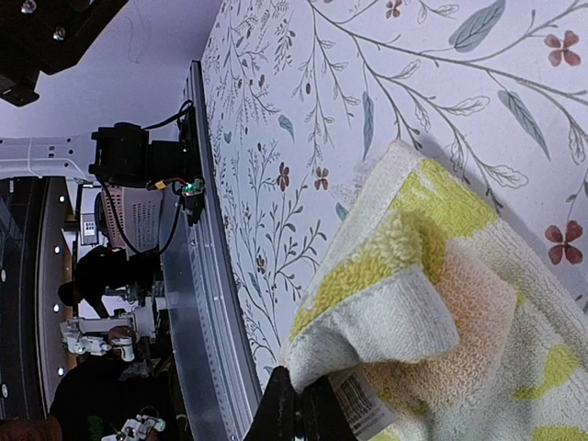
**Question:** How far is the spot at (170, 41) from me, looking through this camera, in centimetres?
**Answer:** 47.6 cm

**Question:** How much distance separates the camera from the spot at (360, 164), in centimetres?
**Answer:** 15.3 cm

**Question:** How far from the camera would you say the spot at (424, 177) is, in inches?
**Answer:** 4.4 in

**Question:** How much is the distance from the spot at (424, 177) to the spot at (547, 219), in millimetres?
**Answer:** 49 mm

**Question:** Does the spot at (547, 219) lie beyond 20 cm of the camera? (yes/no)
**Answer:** no

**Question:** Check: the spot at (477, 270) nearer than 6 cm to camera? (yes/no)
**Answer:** no

